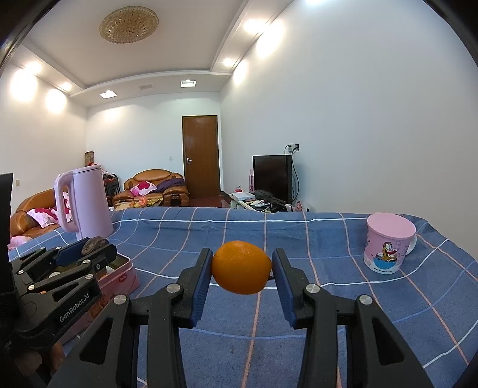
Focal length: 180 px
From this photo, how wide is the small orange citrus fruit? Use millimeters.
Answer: 36
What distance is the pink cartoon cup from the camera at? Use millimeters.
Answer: 217
